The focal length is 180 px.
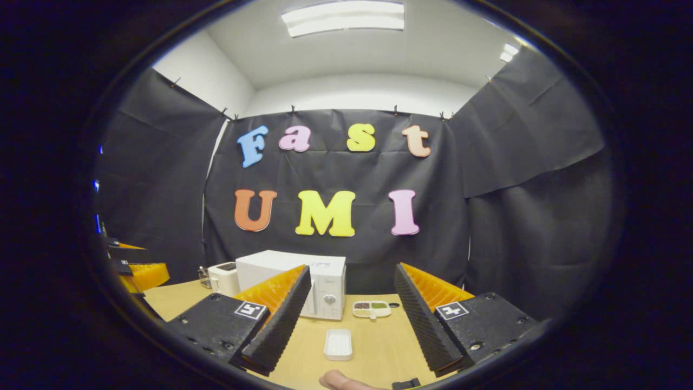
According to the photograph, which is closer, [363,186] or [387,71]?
[363,186]

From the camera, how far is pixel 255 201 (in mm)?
1041

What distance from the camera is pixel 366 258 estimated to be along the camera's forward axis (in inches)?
37.46

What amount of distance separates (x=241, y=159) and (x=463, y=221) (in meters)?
1.615

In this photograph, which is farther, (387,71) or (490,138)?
(387,71)

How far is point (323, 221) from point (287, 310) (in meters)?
0.947

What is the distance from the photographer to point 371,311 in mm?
583

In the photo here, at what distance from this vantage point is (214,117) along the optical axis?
1015mm

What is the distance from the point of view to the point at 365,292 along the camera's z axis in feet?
2.979

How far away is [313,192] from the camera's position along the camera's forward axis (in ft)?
3.475

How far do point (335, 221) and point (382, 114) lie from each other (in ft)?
3.148

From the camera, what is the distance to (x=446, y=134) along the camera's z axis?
1111 mm

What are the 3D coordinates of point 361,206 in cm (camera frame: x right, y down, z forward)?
(7.3, 5.1, 103.3)

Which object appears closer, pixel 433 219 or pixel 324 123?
pixel 433 219

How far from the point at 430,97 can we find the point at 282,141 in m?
1.658

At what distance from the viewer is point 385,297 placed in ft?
2.470

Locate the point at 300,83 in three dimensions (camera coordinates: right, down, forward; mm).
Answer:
(-626, -1675, 1684)

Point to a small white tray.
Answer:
[338, 344]
